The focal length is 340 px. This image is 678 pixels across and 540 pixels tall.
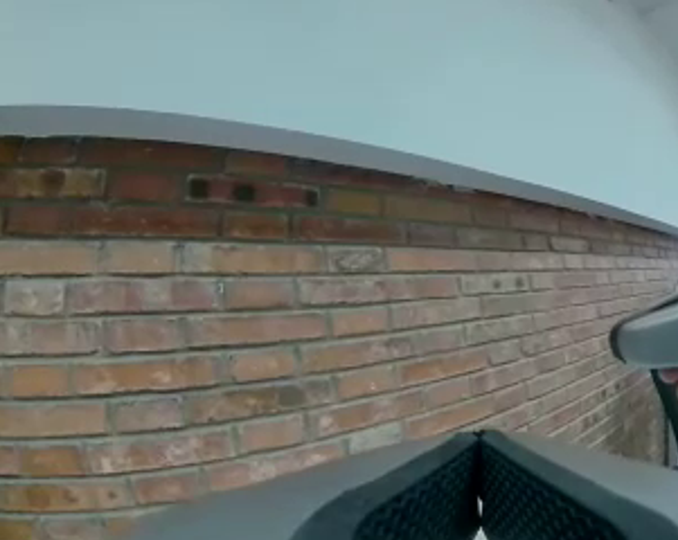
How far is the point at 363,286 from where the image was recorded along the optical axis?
0.670 metres

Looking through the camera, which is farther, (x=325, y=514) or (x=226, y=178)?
(x=226, y=178)

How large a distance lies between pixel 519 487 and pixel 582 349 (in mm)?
1060

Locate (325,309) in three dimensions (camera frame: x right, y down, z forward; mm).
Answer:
(-26, 71, 641)

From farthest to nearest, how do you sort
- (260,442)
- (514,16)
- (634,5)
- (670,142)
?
(634,5), (670,142), (514,16), (260,442)

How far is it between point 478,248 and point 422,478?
76.8cm

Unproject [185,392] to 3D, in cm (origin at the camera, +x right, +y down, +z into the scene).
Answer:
(-25.2, 18.8, 55.3)

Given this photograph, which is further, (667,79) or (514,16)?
(667,79)

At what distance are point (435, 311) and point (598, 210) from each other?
67.0 centimetres

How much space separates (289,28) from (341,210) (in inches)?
13.18

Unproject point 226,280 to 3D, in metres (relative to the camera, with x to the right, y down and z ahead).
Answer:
(-0.187, 0.016, 0.599)

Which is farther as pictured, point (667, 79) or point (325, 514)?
point (667, 79)

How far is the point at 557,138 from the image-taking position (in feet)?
2.426

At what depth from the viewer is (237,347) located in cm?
58.9

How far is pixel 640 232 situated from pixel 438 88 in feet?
4.100

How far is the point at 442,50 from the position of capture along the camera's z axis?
63.7 cm

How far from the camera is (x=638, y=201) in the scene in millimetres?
882

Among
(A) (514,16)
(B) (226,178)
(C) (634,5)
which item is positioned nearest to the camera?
(B) (226,178)

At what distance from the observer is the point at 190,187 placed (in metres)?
0.599

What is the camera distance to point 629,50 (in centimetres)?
111.2

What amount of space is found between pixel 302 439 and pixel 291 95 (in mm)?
562

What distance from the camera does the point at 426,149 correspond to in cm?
58.8

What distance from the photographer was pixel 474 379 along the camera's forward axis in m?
0.714
